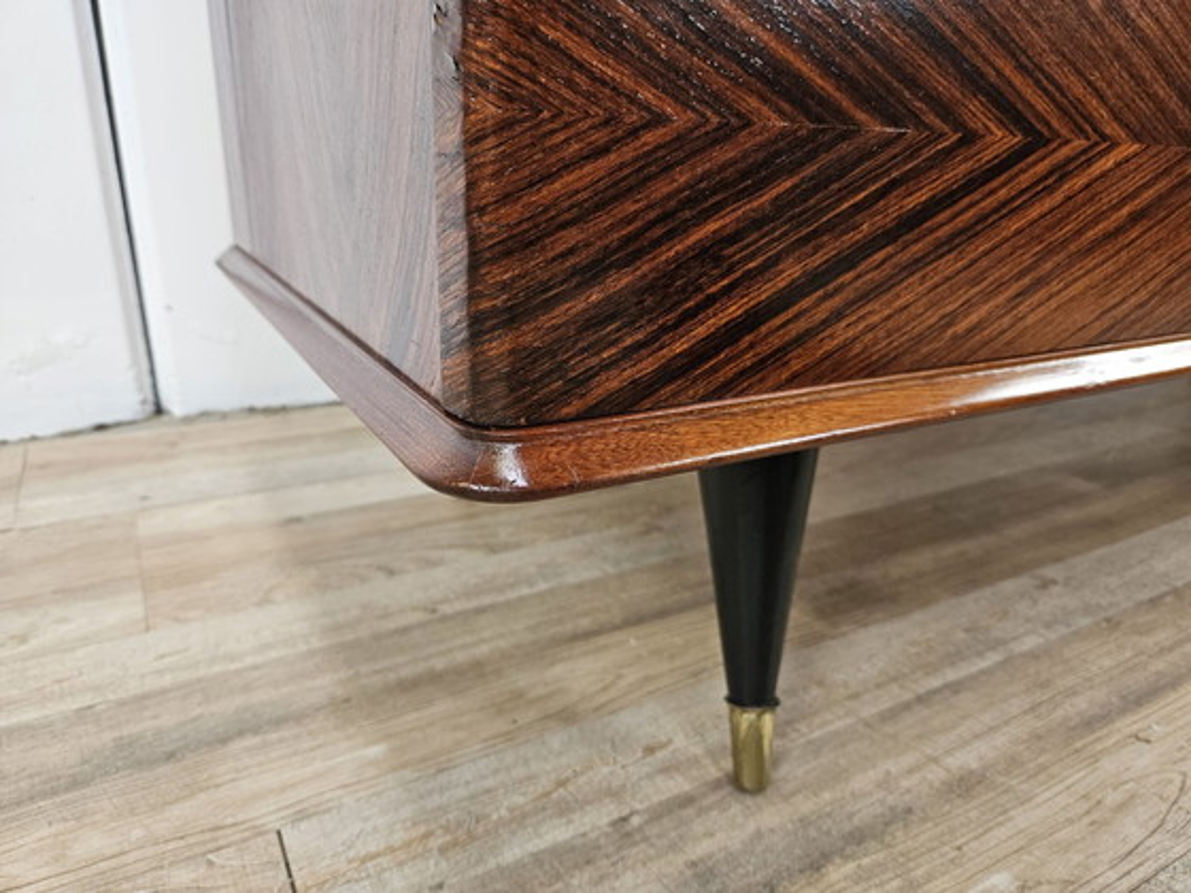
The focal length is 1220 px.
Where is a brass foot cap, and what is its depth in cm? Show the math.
Position in the image: (751, 747)
Endpoints: (749, 709), (753, 792)
Size in pixels = √((753 − 749)² + (792 − 709)²) = 83 px
Real size ≈ 3.9 cm
Distance from the camera = focal length × real size ÷ size in pixels = 1220 × 3.9 ÷ 83 = 57.3 cm
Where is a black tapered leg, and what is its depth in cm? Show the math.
Position in the image: (756, 587)
Endpoints: (747, 787), (760, 460)
Size in pixels = √((760 − 747)² + (787 − 460)²) = 327 px
Real size ≈ 14.2 cm
Distance from the camera = focal length × real size ÷ size in pixels = 1220 × 14.2 ÷ 327 = 53.0 cm
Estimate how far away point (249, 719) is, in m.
0.628
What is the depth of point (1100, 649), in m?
0.712
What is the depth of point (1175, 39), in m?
0.451
